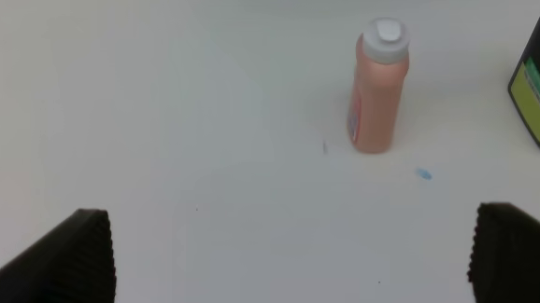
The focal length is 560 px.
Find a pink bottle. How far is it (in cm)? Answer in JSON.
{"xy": [383, 46], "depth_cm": 34.2}
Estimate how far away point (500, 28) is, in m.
0.501
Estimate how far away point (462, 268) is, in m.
0.364
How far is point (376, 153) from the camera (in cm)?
42.0
